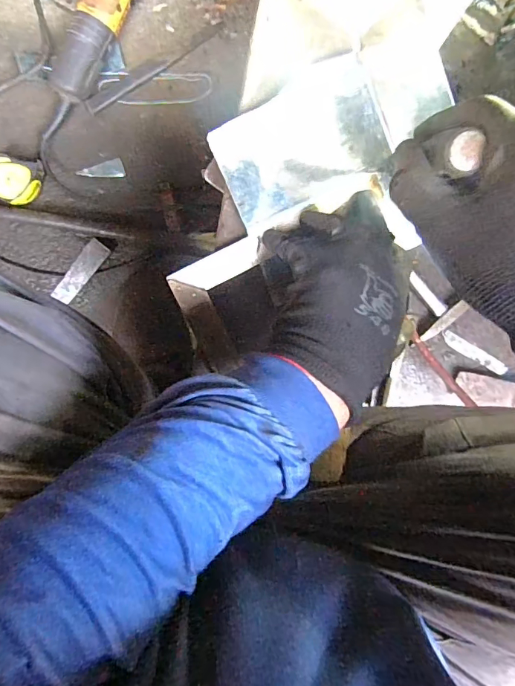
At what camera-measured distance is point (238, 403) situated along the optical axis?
26.7cm

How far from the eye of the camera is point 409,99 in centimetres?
37.1

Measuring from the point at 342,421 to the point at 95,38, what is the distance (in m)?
0.562

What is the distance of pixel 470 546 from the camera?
0.367 meters

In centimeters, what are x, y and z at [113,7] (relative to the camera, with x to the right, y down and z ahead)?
(-19.0, -44.3, 51.8)

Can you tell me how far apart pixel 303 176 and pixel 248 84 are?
0.304ft

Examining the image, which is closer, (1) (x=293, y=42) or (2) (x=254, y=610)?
(2) (x=254, y=610)

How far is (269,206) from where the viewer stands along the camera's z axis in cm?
37.2

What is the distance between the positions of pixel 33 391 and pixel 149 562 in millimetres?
133

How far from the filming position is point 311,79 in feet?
1.183

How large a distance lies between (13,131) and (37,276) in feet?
0.710

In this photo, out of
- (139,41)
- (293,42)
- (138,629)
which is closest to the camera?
(138,629)

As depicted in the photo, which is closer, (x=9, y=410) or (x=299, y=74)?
(x=9, y=410)

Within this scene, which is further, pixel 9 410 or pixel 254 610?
pixel 9 410

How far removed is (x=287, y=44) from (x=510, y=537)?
42.8cm

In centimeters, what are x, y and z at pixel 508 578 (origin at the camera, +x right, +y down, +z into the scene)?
(18.0, 16.7, 35.2)

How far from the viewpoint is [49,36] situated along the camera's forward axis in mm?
566

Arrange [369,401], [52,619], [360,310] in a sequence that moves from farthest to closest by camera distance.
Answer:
[369,401] > [360,310] > [52,619]

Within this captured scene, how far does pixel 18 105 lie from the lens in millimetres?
575

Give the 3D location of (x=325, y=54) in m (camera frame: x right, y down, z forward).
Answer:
(0.060, -0.251, 0.356)

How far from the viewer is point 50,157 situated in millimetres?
592

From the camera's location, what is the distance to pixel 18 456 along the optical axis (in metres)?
0.272

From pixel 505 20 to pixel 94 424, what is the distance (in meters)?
0.805
